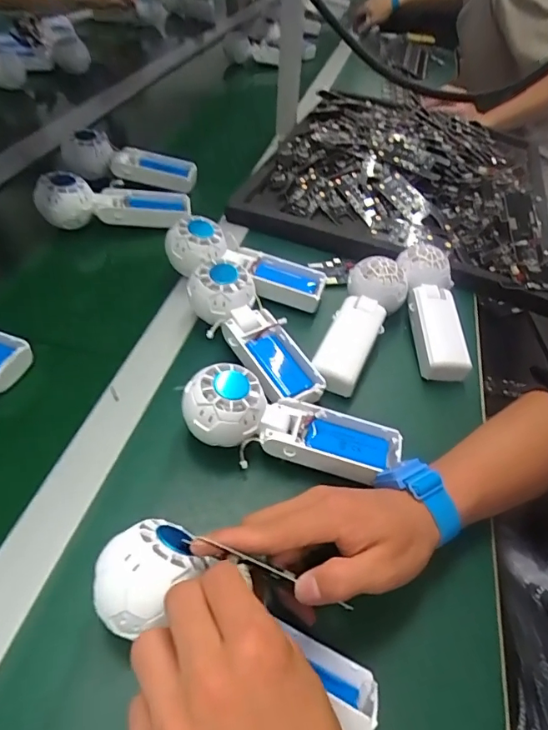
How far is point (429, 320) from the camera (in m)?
0.486
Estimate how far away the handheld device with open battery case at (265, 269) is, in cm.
51.7
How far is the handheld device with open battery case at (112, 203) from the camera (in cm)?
58.2
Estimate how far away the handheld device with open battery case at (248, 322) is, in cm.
44.8
